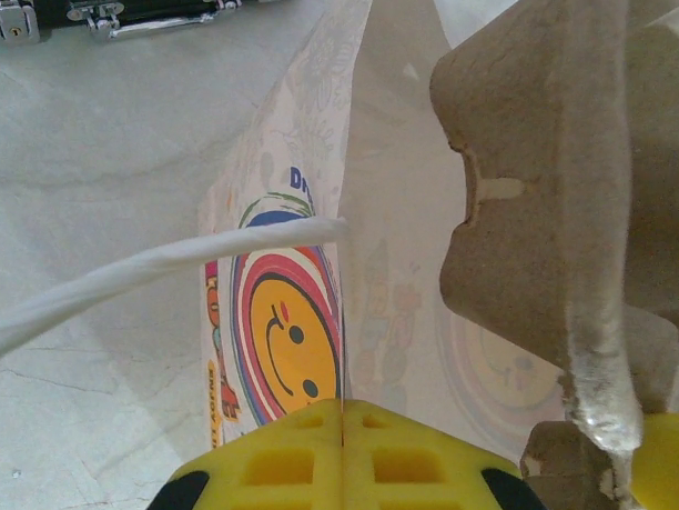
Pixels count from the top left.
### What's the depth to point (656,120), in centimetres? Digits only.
11.7

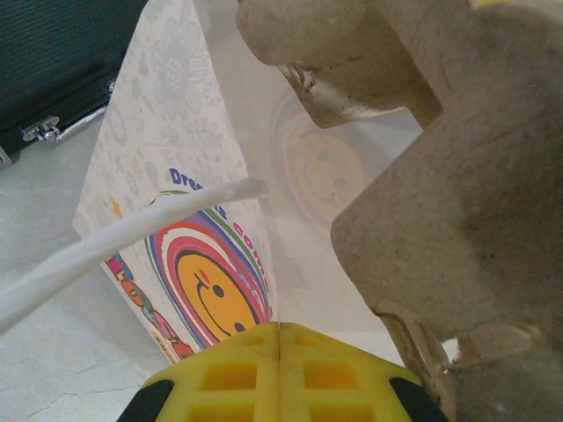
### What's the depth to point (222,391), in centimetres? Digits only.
6.0

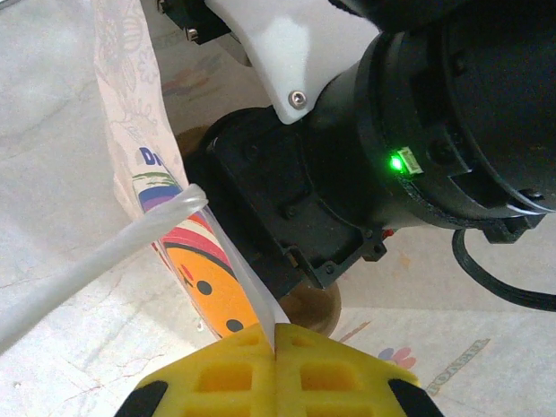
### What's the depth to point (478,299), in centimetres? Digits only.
44.7

